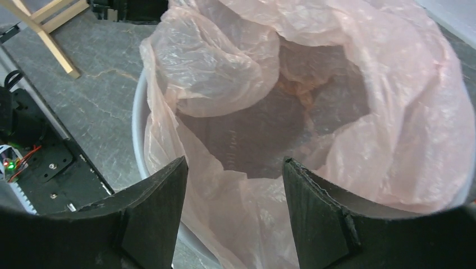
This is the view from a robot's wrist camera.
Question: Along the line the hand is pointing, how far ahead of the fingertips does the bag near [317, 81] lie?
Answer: 16.0cm.

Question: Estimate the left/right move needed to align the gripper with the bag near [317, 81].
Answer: Right by 10.2cm.

